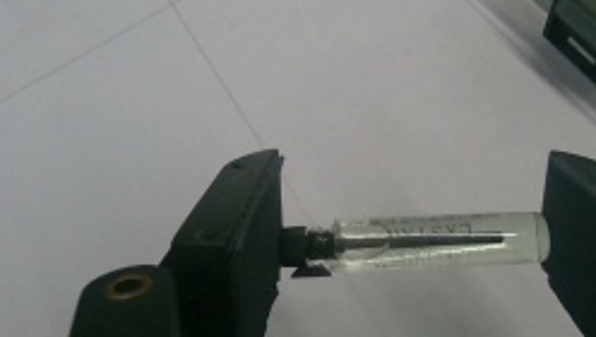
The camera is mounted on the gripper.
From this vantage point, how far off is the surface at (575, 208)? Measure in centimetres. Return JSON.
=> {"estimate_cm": 7.9}
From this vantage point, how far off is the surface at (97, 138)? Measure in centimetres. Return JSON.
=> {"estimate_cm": 20.1}
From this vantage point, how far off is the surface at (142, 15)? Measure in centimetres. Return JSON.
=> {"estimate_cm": 22.4}
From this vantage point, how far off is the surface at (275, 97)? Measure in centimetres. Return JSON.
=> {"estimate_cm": 19.0}
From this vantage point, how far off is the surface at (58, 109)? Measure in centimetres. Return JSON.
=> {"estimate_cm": 21.2}
